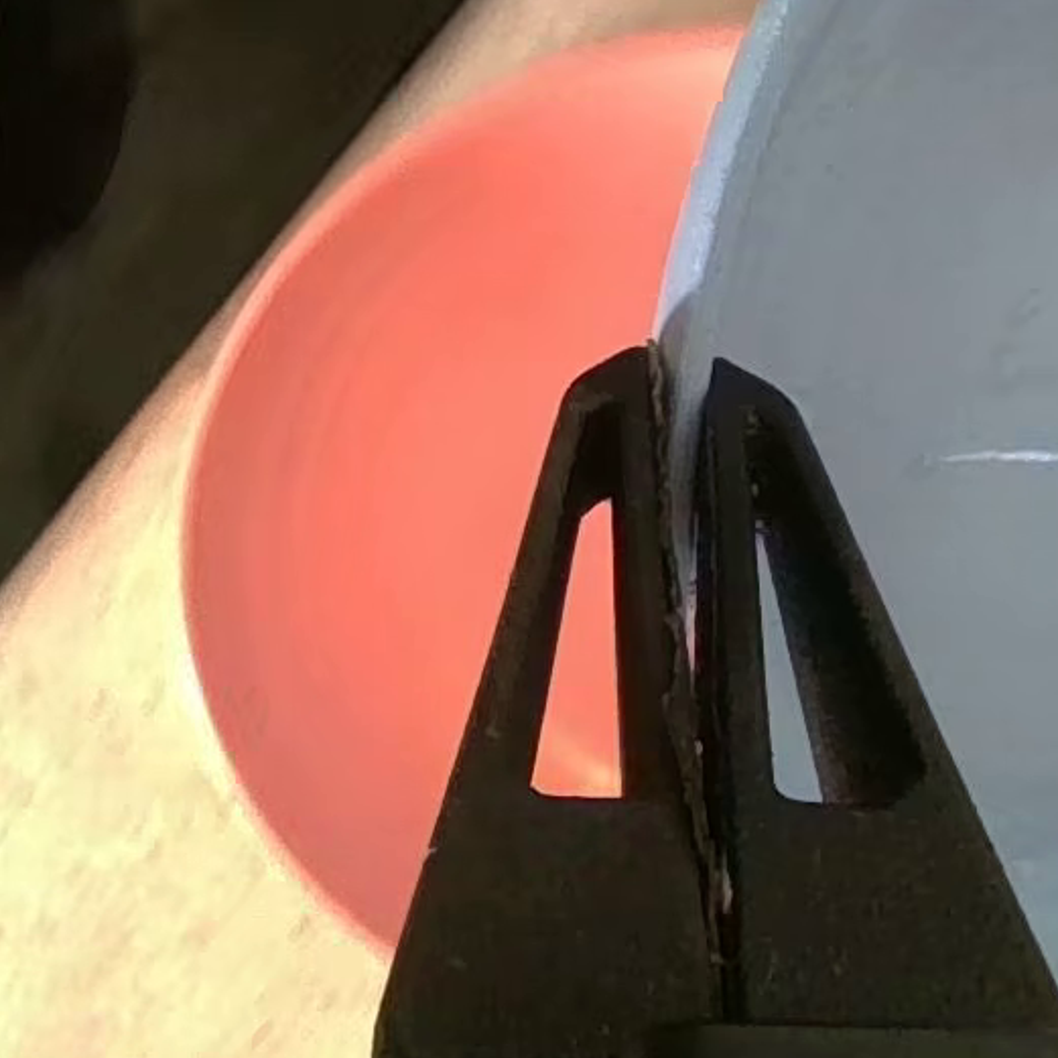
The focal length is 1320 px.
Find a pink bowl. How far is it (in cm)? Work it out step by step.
Pixel: (459, 283)
Opposite edges: (248, 794), (553, 59)
Size in pixels = sqrt((553 - 248)**2 + (794 - 59)**2) = 796 px
Actual size ~ 14.6 cm
Distance = focal length * actual size / size in pixels = 1320 * 14.6 / 796 = 24.2 cm
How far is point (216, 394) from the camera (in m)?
0.226
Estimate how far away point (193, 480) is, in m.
0.234
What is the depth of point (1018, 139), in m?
0.168
